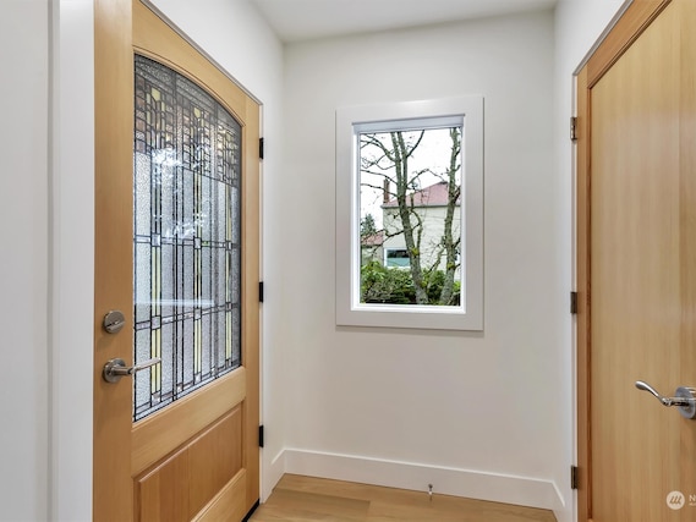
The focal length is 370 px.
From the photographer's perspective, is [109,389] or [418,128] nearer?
[109,389]

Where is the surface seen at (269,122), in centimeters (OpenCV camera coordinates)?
(-40, -72, 193)

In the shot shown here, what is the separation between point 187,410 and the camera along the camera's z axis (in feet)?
4.45

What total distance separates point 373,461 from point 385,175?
1568 millimetres

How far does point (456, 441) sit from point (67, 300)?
1784mm

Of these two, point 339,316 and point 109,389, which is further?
point 339,316

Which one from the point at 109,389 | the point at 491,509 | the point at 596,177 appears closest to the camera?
the point at 109,389

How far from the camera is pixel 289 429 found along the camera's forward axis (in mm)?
2127

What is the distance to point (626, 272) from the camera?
3.75ft

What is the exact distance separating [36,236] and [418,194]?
1.65m

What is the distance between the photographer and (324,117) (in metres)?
2.05

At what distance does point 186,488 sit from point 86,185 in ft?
3.59

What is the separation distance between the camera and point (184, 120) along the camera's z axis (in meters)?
1.36

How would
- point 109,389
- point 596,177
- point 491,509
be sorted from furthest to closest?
point 491,509 → point 596,177 → point 109,389

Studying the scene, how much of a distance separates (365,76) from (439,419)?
6.13 feet

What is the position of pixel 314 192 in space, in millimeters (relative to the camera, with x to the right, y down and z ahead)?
(-179, -380, 2060)

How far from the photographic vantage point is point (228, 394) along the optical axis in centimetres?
161

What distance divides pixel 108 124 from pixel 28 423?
0.72m

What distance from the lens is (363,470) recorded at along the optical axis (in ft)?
6.54

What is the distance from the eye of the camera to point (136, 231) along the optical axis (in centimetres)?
115

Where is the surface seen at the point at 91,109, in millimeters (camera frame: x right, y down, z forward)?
(-615, -365, 920)

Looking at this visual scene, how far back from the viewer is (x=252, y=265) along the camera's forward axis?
179 cm

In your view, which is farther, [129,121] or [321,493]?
[321,493]
